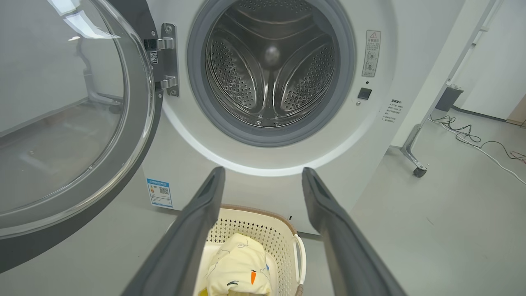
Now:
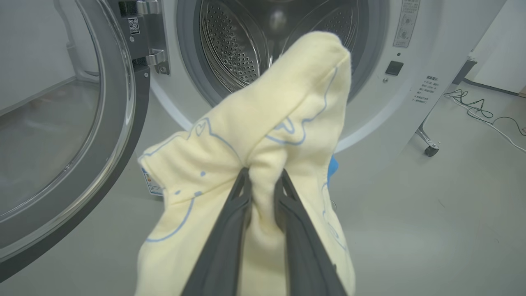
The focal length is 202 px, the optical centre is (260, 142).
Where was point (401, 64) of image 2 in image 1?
[370, 90]
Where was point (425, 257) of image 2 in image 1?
[414, 272]
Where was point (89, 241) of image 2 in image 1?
[91, 249]
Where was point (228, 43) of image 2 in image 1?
[229, 72]
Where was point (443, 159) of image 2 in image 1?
[432, 181]
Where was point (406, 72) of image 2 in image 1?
[375, 97]
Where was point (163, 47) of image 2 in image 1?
[175, 74]
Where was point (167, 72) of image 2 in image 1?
[176, 94]
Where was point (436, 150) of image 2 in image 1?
[424, 171]
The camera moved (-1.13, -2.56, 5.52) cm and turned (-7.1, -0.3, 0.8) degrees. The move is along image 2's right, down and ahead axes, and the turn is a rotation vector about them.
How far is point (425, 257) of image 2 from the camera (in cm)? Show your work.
Same point in image 1: (414, 272)
Lens distortion: too large to triangulate
Estimated depth ≈ 54.5 cm
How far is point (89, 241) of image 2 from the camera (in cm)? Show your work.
Same point in image 1: (91, 249)
Lens distortion: too large to triangulate
Estimated depth ≈ 46.8 cm
